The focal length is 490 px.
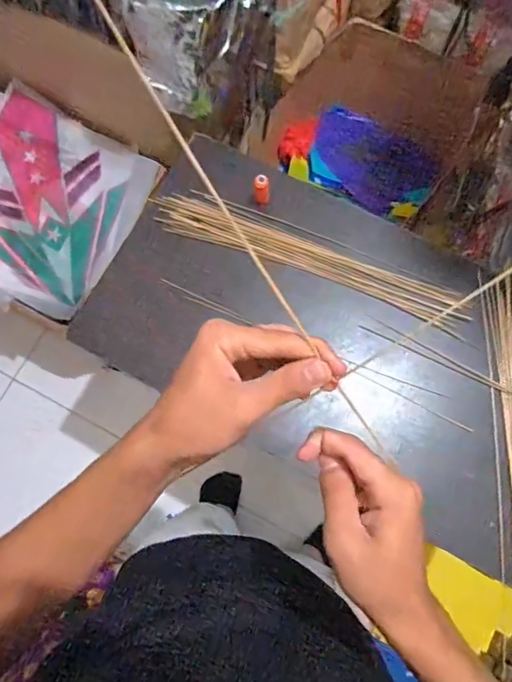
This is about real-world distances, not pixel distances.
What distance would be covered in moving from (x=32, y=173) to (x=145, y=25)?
452mm

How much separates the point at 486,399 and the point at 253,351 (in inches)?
19.62

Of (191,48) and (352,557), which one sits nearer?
(352,557)

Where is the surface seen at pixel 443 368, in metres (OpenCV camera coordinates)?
(0.273, 0.040, 0.713)

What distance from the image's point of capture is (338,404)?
2.296 ft

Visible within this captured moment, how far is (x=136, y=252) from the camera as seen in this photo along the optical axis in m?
0.764

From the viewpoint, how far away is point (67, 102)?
1076mm

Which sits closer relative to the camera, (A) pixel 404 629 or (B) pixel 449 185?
(A) pixel 404 629

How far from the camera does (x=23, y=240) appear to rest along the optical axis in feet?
3.454

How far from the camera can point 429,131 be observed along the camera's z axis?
151.4cm

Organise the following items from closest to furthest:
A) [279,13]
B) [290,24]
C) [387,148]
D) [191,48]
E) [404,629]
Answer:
[404,629] → [191,48] → [279,13] → [290,24] → [387,148]

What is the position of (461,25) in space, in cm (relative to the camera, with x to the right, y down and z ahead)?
(57.8, -88.7, 137.9)

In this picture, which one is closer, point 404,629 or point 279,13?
point 404,629

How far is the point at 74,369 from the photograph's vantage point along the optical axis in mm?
1533

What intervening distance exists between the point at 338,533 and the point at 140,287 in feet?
1.782

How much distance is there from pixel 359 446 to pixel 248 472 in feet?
3.530

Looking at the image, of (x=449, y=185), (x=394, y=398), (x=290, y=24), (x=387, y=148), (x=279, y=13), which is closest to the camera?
(x=394, y=398)

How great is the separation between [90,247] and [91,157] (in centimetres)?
21.0

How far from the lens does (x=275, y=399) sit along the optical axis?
324 millimetres

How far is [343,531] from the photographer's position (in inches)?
13.19

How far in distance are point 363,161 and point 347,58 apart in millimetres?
301

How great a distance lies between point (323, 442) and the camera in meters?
0.348

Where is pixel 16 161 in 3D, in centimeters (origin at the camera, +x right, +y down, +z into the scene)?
(-52.2, -39.1, 107.0)
